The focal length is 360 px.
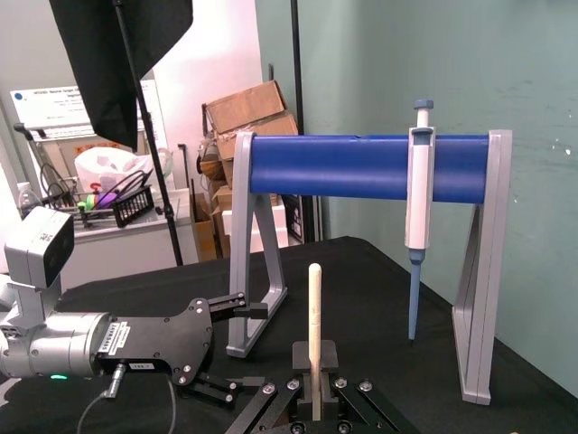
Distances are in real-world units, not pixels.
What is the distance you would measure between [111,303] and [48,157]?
126.0 centimetres

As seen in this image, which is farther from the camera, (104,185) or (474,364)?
(104,185)

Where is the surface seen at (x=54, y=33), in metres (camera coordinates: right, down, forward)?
(-1.504, -1.193, 2.227)

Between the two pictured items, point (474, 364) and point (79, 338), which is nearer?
point (79, 338)

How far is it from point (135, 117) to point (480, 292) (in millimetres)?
1108

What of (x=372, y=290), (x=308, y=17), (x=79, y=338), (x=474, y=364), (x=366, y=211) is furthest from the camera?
(x=308, y=17)

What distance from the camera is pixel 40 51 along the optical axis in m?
2.236

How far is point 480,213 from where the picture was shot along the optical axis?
0.369m

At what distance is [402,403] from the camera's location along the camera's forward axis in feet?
1.252

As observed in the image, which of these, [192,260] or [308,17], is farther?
[308,17]

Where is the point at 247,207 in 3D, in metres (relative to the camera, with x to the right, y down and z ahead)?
(-0.054, -0.018, 0.425)

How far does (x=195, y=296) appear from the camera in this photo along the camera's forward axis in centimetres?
61.4

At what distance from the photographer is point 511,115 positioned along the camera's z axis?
0.694 m

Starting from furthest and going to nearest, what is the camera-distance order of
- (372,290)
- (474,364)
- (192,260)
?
(192,260) > (372,290) > (474,364)

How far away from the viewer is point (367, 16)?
112.8 centimetres

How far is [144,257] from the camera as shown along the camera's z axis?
1196 mm

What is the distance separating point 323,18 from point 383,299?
128.8 centimetres

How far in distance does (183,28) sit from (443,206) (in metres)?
0.925

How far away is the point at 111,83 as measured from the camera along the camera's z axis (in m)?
0.964

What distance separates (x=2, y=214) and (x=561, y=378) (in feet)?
10.244

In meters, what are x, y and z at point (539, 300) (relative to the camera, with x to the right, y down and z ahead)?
(0.493, 0.156, 0.703)

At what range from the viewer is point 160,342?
31.8 centimetres

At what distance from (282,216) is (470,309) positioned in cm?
130.4
